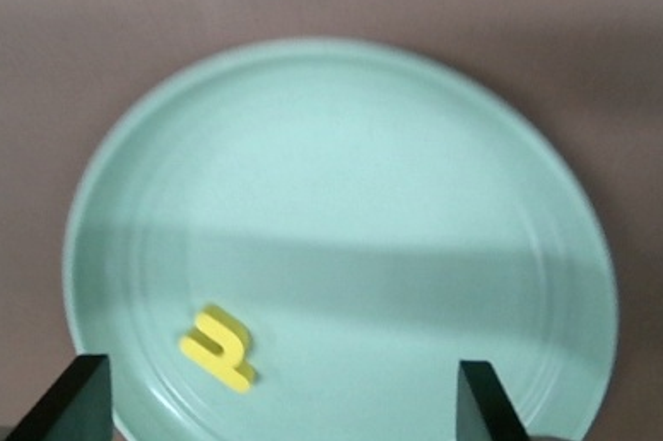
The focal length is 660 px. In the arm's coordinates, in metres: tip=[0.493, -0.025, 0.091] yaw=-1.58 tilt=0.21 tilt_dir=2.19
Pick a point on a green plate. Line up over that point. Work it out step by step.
Green plate: at (339, 192)
Where the gripper would land: (341, 259)
Gap right in the picture ≈ 0.000 m
Gap up in the picture ≈ 0.027 m
Picture right, in the arm's axes = (cos(yaw), sin(yaw)) = (cos(-1.58), sin(-1.58)) = (-0.009, -1.000)
Picture up, in the arm's axes = (-sin(yaw), cos(yaw)) = (1.000, -0.009)
Move = gap right · picture right + gap up · picture up = 0.000 · (-0.009, -1.000) + 0.027 · (1.000, -0.009) = (0.027, 0.000) m
Goal = tip + move = (0.493, -0.025) + (0.027, 0.000) = (0.520, -0.025) m
Distance to move = √(0.027² + 0.000²) = 0.027 m
Lined up already (within 0.02 m)? 0.027 ≥ 0.02, so no
